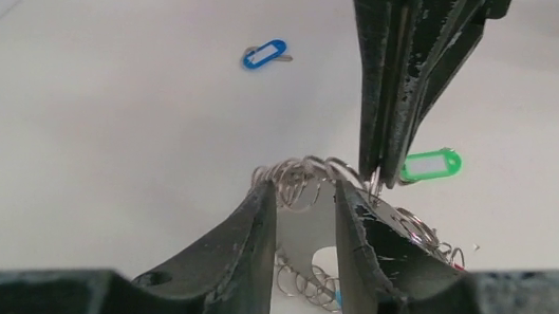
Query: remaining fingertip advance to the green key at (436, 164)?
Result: 127 mm
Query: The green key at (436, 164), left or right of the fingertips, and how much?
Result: right by 100 mm
